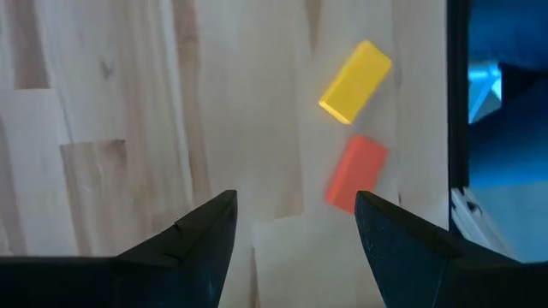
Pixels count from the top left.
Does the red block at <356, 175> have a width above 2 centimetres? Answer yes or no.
yes
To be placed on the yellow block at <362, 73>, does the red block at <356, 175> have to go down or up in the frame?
up
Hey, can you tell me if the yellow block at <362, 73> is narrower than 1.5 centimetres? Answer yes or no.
no
